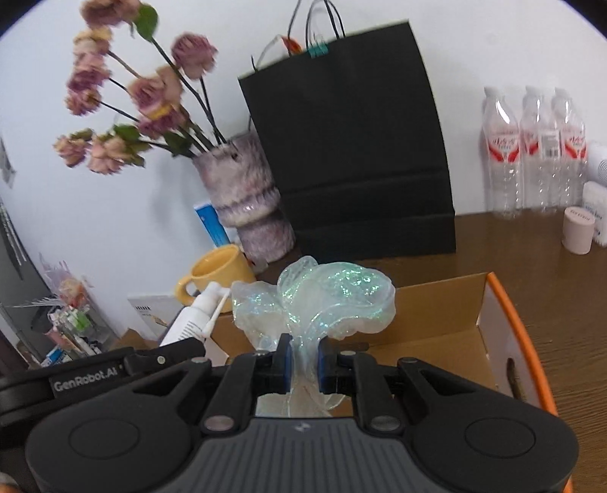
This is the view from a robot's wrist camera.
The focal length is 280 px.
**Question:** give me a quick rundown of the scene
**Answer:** A black gripper is in the foreground with a shiny, see-through crumpled plastic bag between its fingers, in front of an open cardboard box with an orange edge. Behind it on a brown wooden surface are a marbled vase of dusty pink flowers, a black paper bag, a yellow mug and some clear bottles. The wall behind is white, and there's some blurry clutter off to the left.

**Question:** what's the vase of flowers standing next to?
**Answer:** It's next to a large black paper bag with handles.

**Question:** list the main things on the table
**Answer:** A vase of flowers, a black paper bag, a yellow mug, a white bottle with a nozzle, clear plastic bottles, an open cardboard box and a shimmery plastic bag.

**Question:** pixel (209,280) vs pixel (527,376), which is further away
**Answer:** pixel (209,280)

**Question:** Measure how far the crumpled iridescent plastic bag @ (323,300) and pixel (412,120) are from each other. In metres, please. Just the number.
**Answer:** 0.276

**Question:** The crumpled iridescent plastic bag @ (323,300) is less than 0.077 m from camera, true? Write 1 for yes and 0 for no.
**Answer:** 0

**Question:** What's the distance from my viewpoint to pixel (275,179)? In metres, please. Just the number.
**Answer:** 0.414

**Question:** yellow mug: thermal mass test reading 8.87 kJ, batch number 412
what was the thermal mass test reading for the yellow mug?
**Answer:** 8.87 kJ

